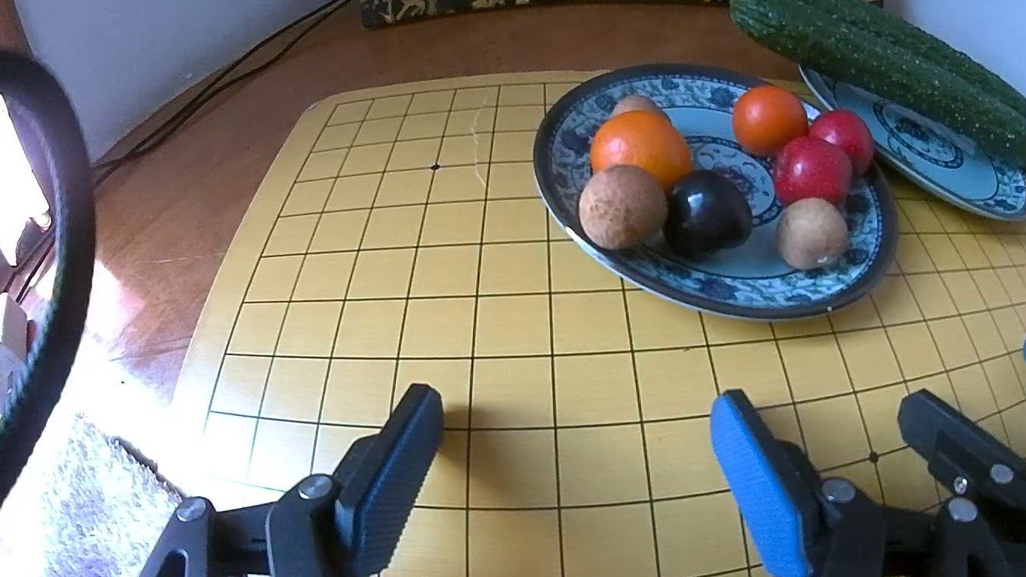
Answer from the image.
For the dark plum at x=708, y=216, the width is 26 mm.
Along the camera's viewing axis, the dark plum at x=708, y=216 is 132 mm out.
